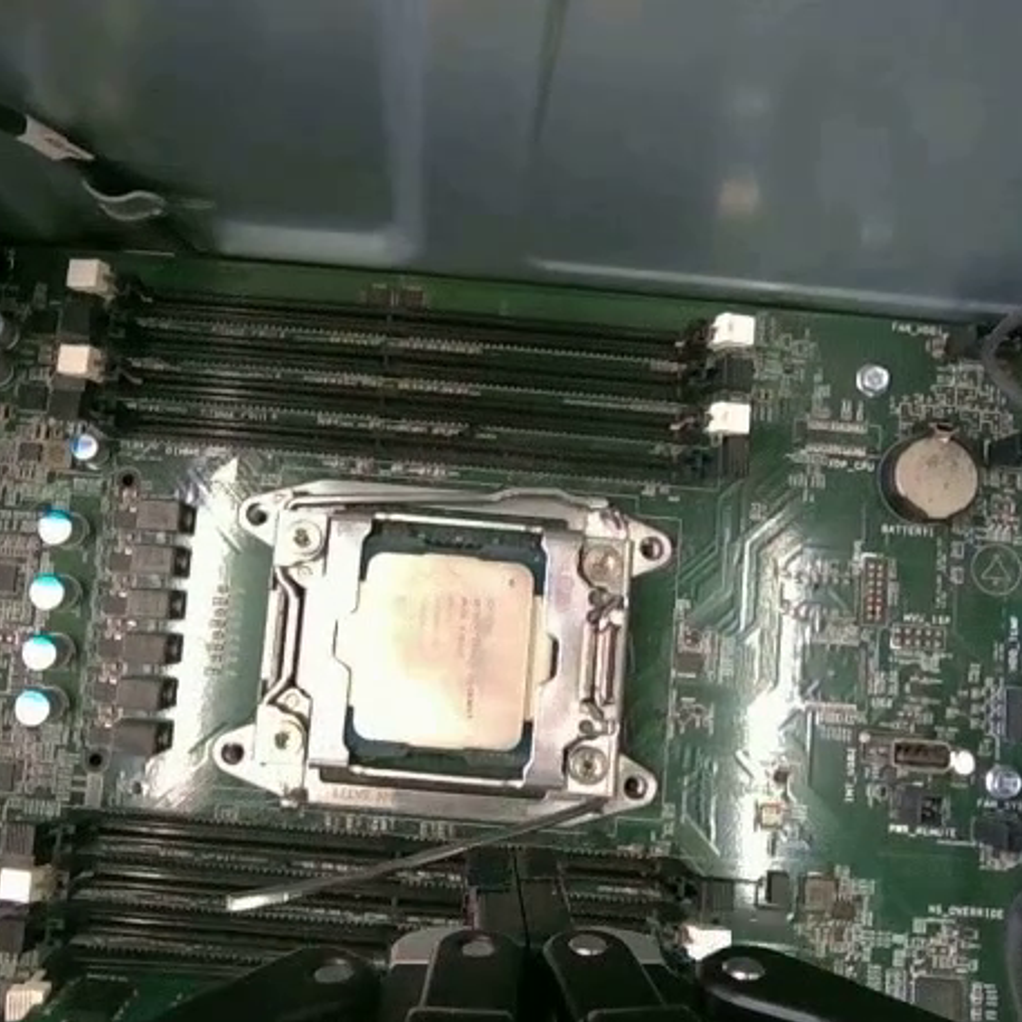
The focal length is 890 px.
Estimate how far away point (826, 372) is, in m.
0.217
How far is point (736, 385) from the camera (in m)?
0.199
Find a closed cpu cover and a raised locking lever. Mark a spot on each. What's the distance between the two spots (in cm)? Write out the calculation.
Closed cpu cover: at (598, 656), depth ≈ 20.3 cm
Raised locking lever: at (343, 879), depth ≈ 20.2 cm
Difference in the image plane ≈ 7.7 cm
Depth difference = 20.3 − 20.2 = 0.1 cm
Total distance = √(difference in the image plane² + depth difference²) = √(7.7² + 0.1²) = 7.7 cm
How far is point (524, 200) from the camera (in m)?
0.182
